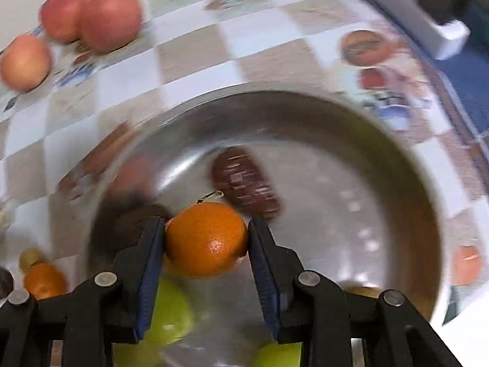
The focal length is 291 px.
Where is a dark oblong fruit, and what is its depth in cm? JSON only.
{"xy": [244, 184], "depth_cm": 17.4}
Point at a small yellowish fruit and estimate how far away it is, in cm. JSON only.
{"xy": [30, 257], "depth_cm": 20.2}
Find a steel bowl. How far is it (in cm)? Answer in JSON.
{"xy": [417, 164], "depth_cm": 14.1}
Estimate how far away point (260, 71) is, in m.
0.227
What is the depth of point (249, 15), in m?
0.266
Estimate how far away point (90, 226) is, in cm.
18.1
